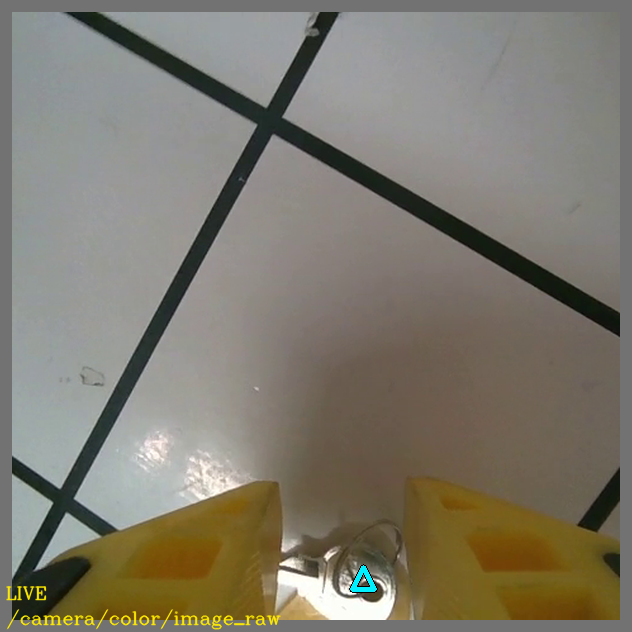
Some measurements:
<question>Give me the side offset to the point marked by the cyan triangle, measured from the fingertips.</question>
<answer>About 0.5 cm to the right, I think.</answer>
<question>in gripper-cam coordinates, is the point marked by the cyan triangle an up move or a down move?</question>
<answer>Looks like down.</answer>
